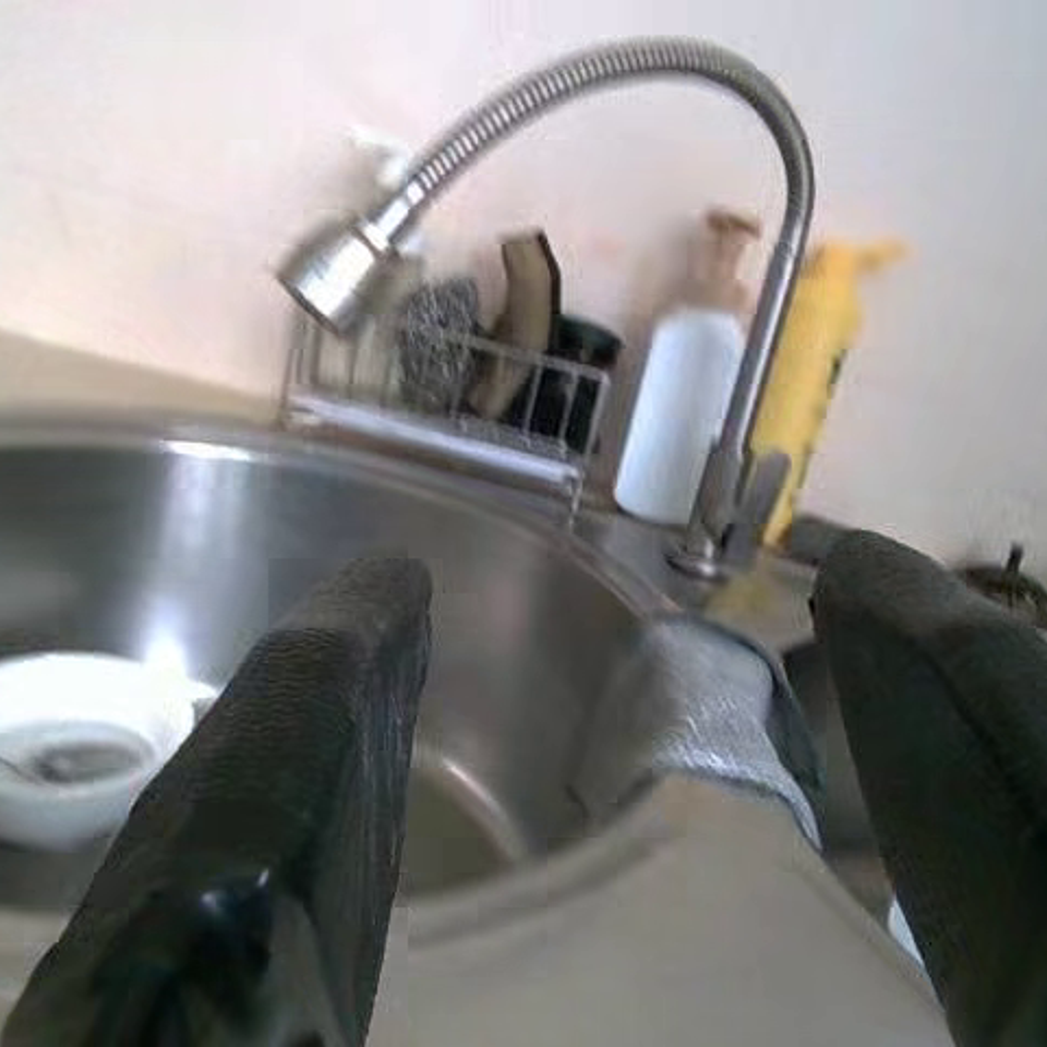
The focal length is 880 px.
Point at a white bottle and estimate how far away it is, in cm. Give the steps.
Location: (694, 350)
Opposite edges: (649, 520), (733, 215)
Span in the image = sqrt((733 - 649)^2 + (520 - 215)^2) = 316 px
Real span ≈ 18.8 cm
Distance from the camera = focal length * real span / span in the image = 880 * 18.8 / 316 = 52.4 cm
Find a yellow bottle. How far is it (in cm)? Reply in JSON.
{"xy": [825, 315], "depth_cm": 53.1}
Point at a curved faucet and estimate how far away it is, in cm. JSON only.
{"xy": [337, 271], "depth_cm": 34.1}
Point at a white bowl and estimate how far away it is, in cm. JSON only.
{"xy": [11, 707], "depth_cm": 43.7}
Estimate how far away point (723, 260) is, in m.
0.530
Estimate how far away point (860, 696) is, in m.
0.088
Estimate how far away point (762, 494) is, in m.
0.445
